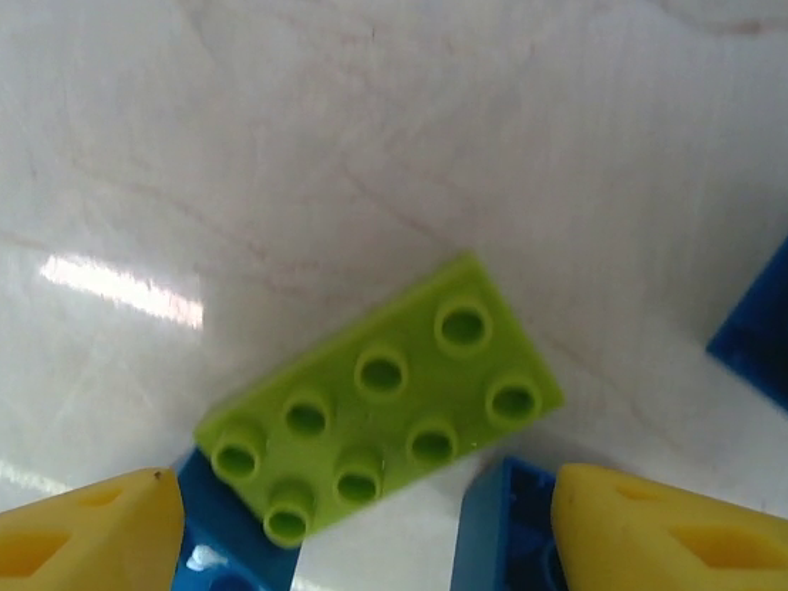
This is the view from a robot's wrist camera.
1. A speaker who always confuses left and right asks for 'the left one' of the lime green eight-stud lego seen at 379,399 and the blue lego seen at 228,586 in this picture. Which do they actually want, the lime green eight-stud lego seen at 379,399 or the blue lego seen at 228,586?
the lime green eight-stud lego
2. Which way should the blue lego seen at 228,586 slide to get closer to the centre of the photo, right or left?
right
